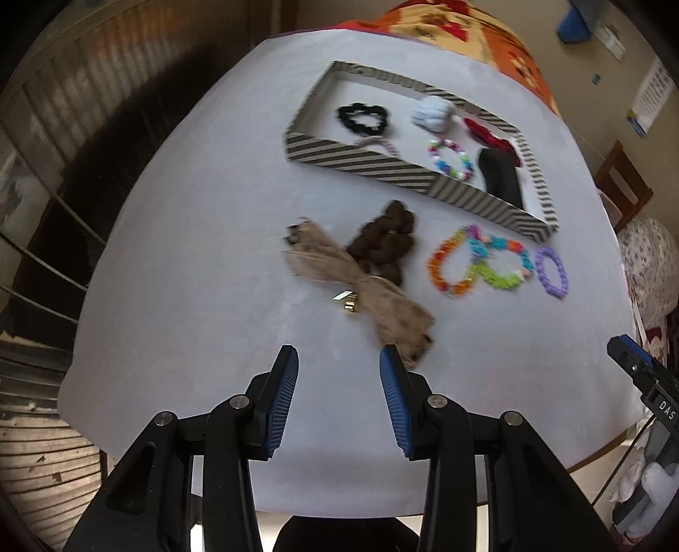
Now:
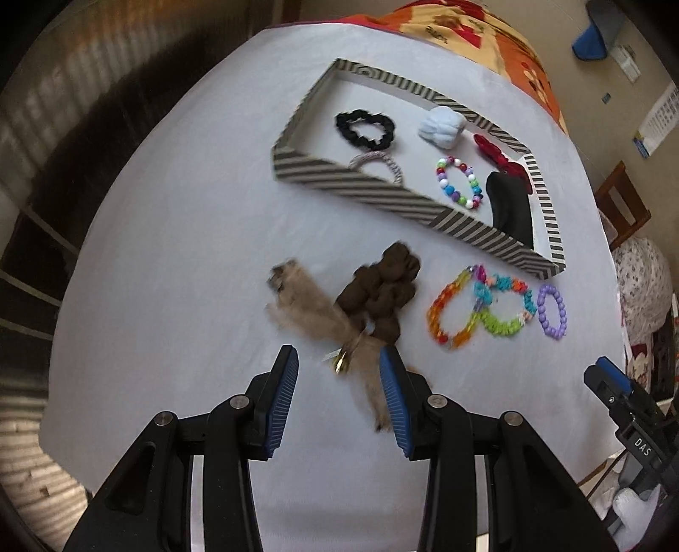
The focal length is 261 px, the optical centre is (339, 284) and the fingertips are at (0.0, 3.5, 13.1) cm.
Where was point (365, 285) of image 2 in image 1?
[369, 238]
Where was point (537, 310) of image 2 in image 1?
[536, 269]
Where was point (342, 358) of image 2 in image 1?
[353, 300]
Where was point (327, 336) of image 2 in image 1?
[338, 279]
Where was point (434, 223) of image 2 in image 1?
[429, 190]
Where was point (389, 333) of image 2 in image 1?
[392, 276]
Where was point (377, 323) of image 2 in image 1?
[381, 269]
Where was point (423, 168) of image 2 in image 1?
[416, 148]
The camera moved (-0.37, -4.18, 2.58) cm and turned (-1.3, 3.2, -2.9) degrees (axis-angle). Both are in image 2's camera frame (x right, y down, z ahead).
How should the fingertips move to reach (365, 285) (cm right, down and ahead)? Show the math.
Same point in image 1: (369, 238)
Lens distortion: small
Without the rotation = (369, 238) rotated by (1.3, -3.2, 2.9) degrees = (357, 233)
Disparity in y = 233 - 285 = -52 px
Pixels from centre = 233 - 284 = -51 px
Depth = (focal length * move down - pixels from centre * move ahead) / disparity = (261 * (-4.18) - (-51) * 2.58) / (-52) = (-1090.98 - (-131.58)) / (-52) = -959.4 / (-52) = 18.4 cm
Right of the camera = (x - centre x) * depth / focal length = (365 - 339) * 18.4 / 261 = 1.8 cm
Down from the camera = (y - centre y) * depth / focal length = (285 - 284) * 18.4 / 261 = 0.1 cm
Offset = (right, down, depth) - fingertips = (1.8, 0.1, 18.4) - (0.0, 3.5, 13.1) = (1.8, -3.4, 5.3) cm
Would the fingertips close on that exact spot? no
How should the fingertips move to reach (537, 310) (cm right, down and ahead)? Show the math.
Same point in image 1: (536, 269)
Lens distortion: too large to triangulate
Estimated depth ≈ 23.3 cm
Right of the camera ≈ 22.5 cm
Down from the camera ≈ 2.9 cm
Offset = (right, down, depth) - fingertips = (22.5, 2.9, 23.3) - (0.0, 3.5, 13.1) = (22.5, -0.6, 10.2) cm
Would the fingertips close on that exact spot? no
